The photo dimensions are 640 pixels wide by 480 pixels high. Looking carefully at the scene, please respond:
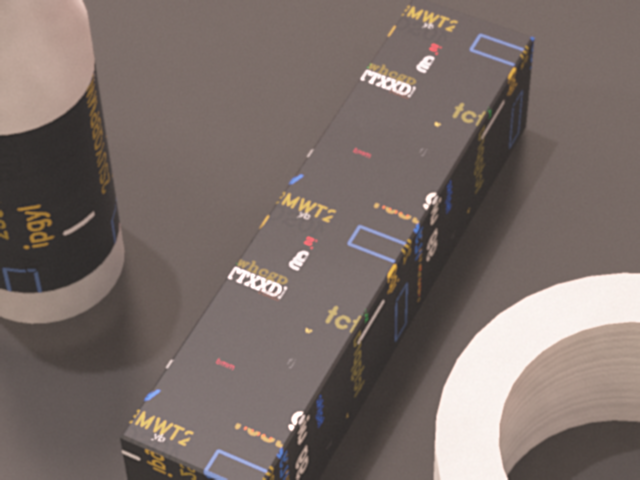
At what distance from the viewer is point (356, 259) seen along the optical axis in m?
0.560

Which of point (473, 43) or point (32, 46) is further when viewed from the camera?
point (473, 43)

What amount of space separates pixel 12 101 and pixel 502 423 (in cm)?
15.3

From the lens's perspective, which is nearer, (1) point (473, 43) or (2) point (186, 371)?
(2) point (186, 371)

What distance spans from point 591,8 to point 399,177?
135mm

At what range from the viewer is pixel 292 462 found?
53.4cm

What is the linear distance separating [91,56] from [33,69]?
2.5cm

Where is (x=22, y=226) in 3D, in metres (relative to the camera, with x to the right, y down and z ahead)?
(-0.083, -0.004, 0.564)

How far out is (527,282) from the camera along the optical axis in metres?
0.607

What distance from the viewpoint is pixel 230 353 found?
1.774 feet

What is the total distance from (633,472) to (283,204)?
4.88 inches

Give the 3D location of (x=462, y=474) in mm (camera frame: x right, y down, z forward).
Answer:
(36, 59, 510)

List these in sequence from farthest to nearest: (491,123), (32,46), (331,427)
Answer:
(491,123) > (331,427) > (32,46)

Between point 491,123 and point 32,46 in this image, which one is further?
point 491,123

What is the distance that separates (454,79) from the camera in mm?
601

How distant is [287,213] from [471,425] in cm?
8.9

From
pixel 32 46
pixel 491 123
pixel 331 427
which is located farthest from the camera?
pixel 491 123

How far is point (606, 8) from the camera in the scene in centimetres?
67.7

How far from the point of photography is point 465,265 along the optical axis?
61.1cm

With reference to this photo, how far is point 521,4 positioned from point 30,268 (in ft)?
0.659

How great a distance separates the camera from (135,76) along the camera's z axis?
0.662 meters

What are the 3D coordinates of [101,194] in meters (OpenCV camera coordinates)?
(-0.062, -0.013, 0.577)

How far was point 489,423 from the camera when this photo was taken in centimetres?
51.9
